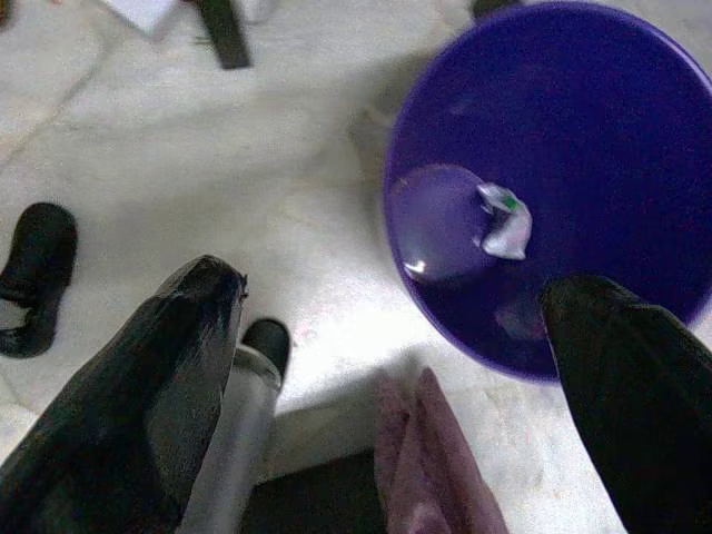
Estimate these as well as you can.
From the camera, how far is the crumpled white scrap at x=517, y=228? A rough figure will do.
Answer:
56 centimeters
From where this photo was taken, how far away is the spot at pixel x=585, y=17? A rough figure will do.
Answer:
35 centimeters
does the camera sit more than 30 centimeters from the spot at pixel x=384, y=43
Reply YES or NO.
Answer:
YES
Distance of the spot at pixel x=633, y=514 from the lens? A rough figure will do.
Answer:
7 centimeters
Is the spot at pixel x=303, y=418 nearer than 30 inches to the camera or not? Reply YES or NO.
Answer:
YES
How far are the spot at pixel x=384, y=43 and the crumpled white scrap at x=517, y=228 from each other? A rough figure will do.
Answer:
31 centimeters
